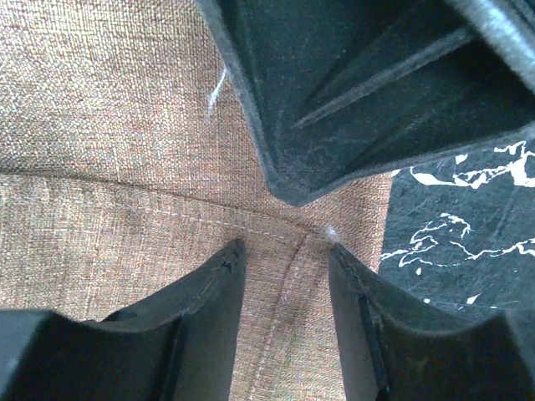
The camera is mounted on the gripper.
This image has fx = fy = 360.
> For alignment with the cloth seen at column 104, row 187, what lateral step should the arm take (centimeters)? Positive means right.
-6.2
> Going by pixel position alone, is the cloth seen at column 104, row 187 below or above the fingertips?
above
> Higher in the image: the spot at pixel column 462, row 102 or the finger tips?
the spot at pixel column 462, row 102
